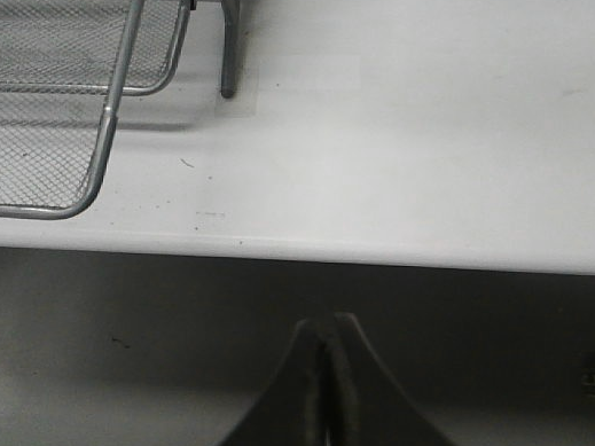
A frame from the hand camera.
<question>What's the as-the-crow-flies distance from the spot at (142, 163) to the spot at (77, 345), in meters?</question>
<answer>approx. 0.847 meters</answer>
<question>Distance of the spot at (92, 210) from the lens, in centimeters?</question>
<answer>approx. 39.4 centimeters</answer>
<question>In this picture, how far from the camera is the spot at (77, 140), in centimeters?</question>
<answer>approx. 41.4 centimeters</answer>
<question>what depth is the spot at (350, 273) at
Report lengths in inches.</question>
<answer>approx. 39.4 inches</answer>
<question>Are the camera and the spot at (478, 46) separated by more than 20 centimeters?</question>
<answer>yep</answer>
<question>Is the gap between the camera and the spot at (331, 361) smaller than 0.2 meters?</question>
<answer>yep</answer>
